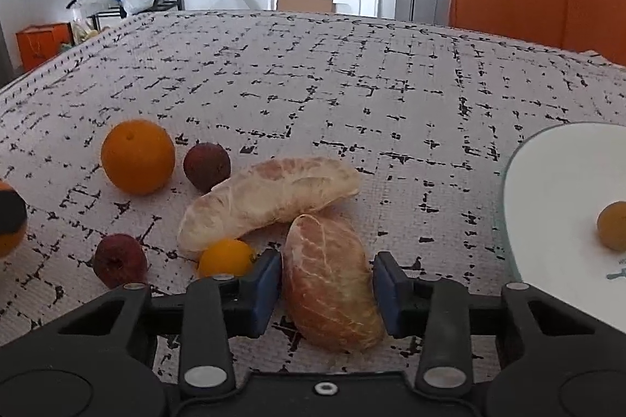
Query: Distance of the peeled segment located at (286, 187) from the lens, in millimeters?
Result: 187 millimeters
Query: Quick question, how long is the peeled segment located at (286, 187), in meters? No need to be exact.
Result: 0.08 meters
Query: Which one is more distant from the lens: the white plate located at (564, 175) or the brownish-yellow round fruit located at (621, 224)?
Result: the white plate
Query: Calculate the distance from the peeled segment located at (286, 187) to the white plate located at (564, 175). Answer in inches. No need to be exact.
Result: 6 inches
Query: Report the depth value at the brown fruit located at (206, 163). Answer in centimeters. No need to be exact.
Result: 20 centimeters
